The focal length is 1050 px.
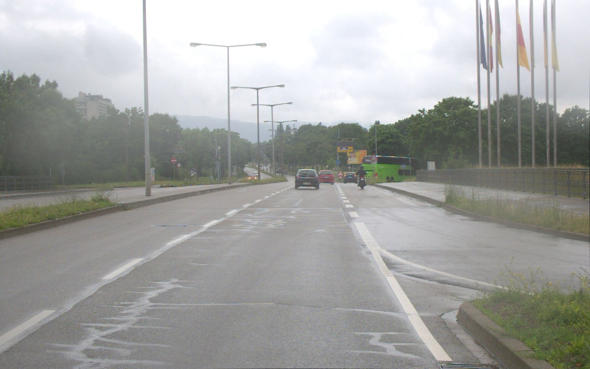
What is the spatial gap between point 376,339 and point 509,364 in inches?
57.9

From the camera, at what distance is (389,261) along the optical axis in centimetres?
1609

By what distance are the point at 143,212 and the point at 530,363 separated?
77.9 feet

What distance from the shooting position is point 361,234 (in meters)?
22.7

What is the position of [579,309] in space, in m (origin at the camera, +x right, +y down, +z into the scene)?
(2.53, 1.13, 9.30)

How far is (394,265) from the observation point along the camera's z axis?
15.7m

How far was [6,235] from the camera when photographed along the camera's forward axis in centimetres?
2029

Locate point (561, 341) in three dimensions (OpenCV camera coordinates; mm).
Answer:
(2093, 1247, 8211)

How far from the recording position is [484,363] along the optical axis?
26.3ft

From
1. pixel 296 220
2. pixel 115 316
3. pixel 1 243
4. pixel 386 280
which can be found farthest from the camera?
pixel 296 220

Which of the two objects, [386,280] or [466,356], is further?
[386,280]

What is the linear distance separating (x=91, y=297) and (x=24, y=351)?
124 inches

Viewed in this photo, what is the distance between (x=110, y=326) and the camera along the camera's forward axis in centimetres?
977

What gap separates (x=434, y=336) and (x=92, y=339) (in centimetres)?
297

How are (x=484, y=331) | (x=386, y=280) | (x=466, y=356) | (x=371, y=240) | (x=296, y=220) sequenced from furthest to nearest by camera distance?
(x=296, y=220), (x=371, y=240), (x=386, y=280), (x=484, y=331), (x=466, y=356)

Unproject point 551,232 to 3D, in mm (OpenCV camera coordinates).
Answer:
(5812, 1164, 23680)

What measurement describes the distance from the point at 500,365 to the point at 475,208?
2481 centimetres

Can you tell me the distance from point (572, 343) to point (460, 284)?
5089 millimetres

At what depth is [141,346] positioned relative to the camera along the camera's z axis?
8570mm

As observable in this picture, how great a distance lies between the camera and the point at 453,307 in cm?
1117

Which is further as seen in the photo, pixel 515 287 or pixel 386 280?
pixel 386 280

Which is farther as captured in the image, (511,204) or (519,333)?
(511,204)

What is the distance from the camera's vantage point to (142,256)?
16365 millimetres
